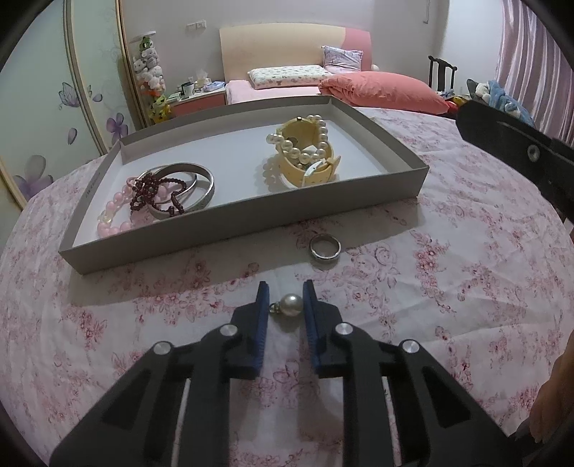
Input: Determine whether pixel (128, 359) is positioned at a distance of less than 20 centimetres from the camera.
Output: yes
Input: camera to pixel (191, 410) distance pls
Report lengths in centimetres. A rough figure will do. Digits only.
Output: 4
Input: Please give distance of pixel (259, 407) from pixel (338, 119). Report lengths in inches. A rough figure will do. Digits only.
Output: 13
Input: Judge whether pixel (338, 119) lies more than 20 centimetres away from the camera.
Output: yes
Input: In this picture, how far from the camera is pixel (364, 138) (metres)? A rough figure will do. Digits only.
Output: 0.24
